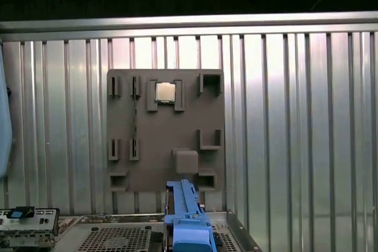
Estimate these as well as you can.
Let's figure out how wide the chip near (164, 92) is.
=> 3.3 cm
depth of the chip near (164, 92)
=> 44.5 cm
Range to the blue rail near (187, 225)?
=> 13.1 cm
